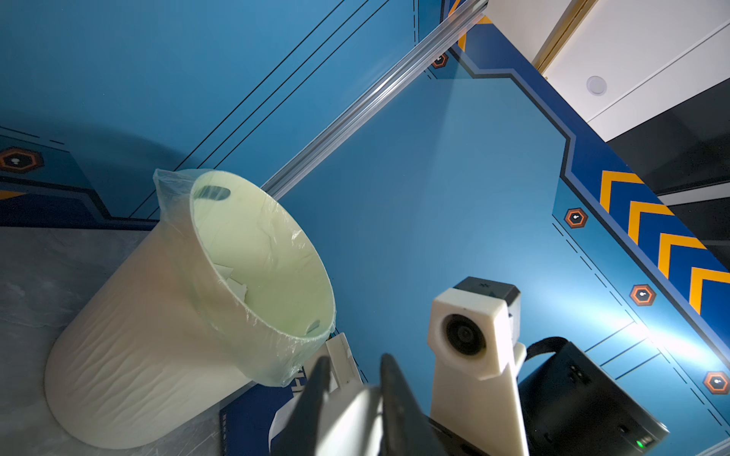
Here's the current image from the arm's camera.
Query: Fingertips to the cream waste bin at pixel (211, 314): how far (cm)? Leave out the unit.
Result: 20.6
